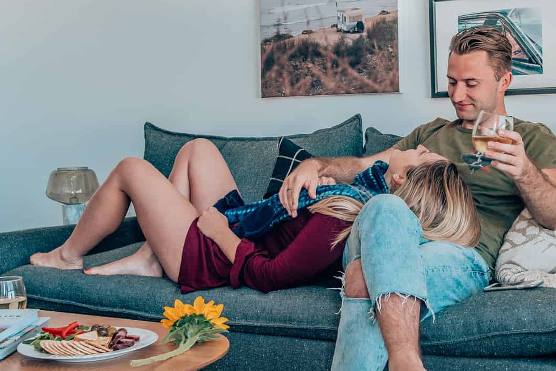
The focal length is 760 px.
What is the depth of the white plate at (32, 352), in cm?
147.1
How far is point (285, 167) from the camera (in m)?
2.570
